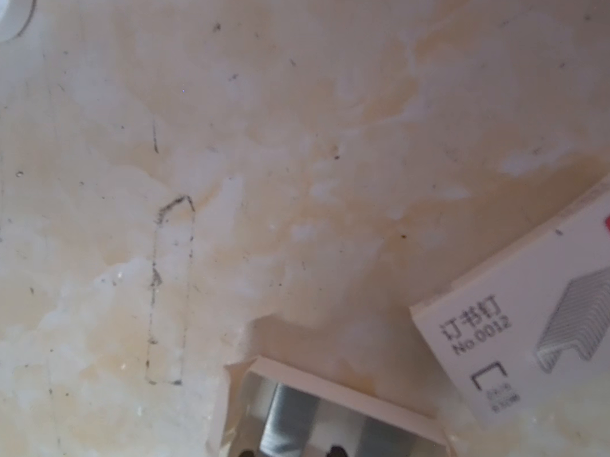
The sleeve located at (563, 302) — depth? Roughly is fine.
8 cm
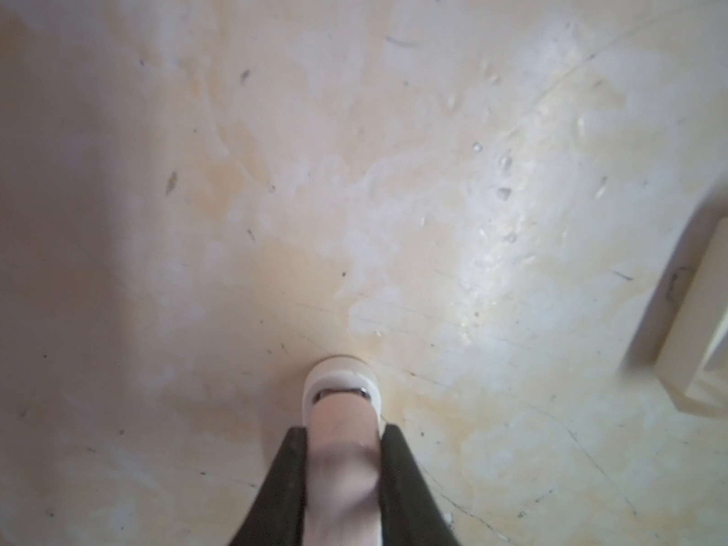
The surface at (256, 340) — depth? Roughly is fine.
10 cm
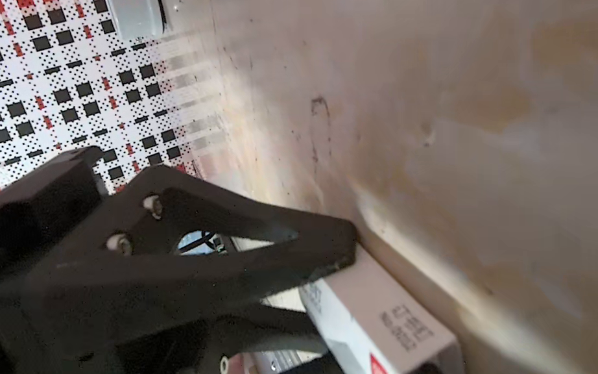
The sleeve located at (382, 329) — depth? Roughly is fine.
10 cm
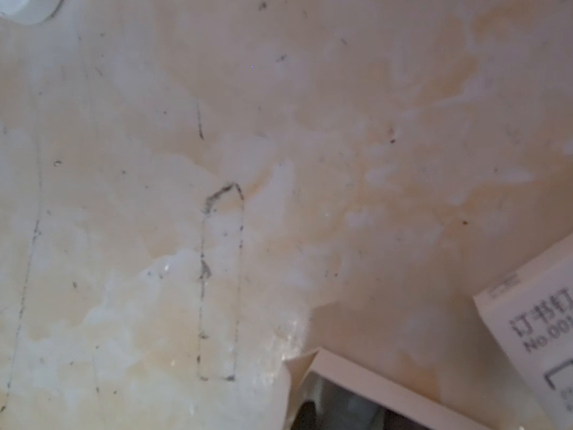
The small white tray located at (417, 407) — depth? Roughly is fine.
9 cm
